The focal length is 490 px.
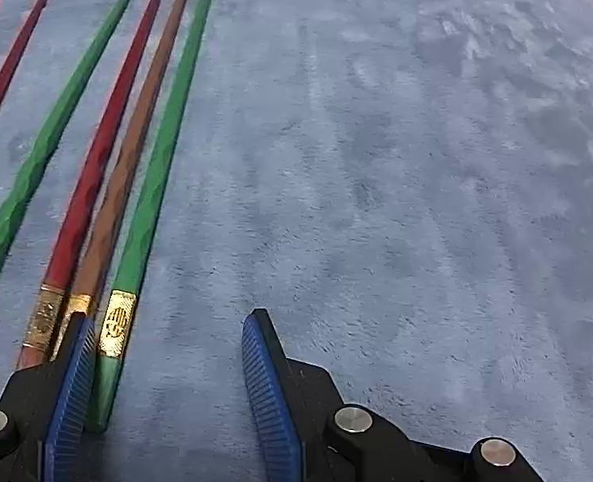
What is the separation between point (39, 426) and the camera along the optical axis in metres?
0.073

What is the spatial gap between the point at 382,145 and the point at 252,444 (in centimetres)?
11.2

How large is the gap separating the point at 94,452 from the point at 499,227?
141 mm

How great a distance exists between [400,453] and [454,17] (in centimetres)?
23.1

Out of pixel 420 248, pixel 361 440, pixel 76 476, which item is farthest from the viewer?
pixel 420 248

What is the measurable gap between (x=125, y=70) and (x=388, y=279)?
0.139 m

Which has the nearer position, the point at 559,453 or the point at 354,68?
the point at 559,453

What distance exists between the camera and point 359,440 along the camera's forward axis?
0.264 feet

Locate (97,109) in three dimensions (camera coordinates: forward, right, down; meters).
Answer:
(0.180, -0.078, -0.053)

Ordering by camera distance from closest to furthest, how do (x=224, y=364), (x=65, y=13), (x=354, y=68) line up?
(x=224, y=364), (x=354, y=68), (x=65, y=13)

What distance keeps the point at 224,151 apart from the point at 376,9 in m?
0.130

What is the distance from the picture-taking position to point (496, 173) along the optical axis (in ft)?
0.570

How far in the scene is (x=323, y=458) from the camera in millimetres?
79

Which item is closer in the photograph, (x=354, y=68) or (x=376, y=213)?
(x=376, y=213)

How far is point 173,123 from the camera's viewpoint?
17.7 cm

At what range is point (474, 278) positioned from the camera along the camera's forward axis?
14.8cm

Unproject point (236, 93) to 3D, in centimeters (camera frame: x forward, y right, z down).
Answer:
(19.1, -2.3, -5.8)

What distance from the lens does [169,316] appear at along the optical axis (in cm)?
13.4

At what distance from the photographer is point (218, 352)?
0.426ft

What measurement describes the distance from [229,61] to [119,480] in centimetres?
16.8

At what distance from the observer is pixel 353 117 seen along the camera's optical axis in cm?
18.6

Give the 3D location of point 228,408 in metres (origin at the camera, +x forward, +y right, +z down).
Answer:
(0.121, -0.016, 0.043)
